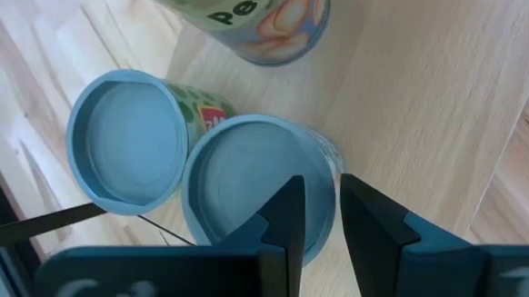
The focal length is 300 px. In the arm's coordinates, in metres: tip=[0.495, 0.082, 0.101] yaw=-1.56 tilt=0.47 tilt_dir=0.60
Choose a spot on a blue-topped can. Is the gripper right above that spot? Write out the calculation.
Blue-topped can: pixel (254, 174)
Where the gripper would land: (321, 187)
Gap right in the picture ≈ -0.028 m
Gap up in the picture ≈ 0.003 m
Picture right, in the arm's axes = (cos(yaw), sin(yaw)) = (cos(-1.56), sin(-1.56)) = (0.011, -1.000)
Picture up, in the arm's axes = (-sin(yaw), cos(yaw)) = (1.000, 0.011)
Move = gap right · picture right + gap up · picture up = -0.028 · (0.011, -1.000) + 0.003 · (1.000, 0.011) = (0.003, 0.028) m
Target = tip + move = (0.495, 0.082) + (0.003, 0.028) = (0.498, 0.110) m
Length of the move = √(0.003² + 0.028²) = 0.028 m
Lined up (within 0.02 m)? 0.028 ≥ 0.02, so no
